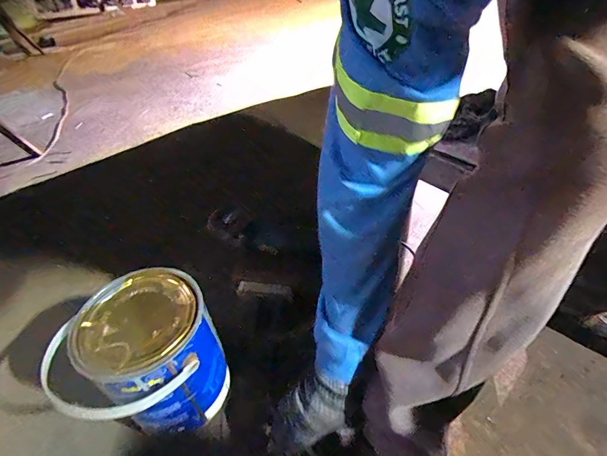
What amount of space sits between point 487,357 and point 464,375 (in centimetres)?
3.0

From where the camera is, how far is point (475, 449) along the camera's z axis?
19.85 inches

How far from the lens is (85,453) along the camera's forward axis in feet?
1.735

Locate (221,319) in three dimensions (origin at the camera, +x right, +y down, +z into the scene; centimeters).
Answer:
(-15.0, 16.7, 65.4)

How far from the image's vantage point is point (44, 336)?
67.7 cm

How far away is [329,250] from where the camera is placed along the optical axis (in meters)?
0.385

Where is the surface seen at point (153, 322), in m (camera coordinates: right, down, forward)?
(-0.194, 0.122, 0.461)

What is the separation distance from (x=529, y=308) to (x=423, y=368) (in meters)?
0.129

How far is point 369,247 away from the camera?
35.7 cm

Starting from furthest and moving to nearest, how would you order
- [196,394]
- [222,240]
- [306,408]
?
[222,240] → [196,394] → [306,408]

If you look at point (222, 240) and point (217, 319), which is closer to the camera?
point (217, 319)

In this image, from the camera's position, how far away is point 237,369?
617mm

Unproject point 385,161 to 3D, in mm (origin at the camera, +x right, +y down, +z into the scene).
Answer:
(71, -57, 307)

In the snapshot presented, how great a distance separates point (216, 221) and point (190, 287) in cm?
29.3

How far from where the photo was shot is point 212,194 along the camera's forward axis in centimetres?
83.2

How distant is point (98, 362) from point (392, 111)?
1.374ft

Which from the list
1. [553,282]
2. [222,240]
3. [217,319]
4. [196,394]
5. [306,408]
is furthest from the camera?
[222,240]

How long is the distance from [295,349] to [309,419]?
0.637 ft

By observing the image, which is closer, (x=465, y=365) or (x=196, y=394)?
(x=465, y=365)

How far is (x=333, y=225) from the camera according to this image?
359mm

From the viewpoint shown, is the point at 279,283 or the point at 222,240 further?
the point at 222,240

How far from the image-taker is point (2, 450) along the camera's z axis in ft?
1.787

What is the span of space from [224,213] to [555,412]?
681 mm
